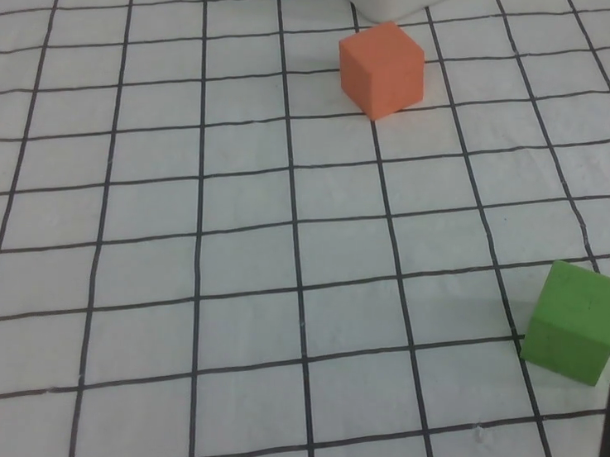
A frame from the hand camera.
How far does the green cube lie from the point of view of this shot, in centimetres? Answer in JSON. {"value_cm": 29.4}
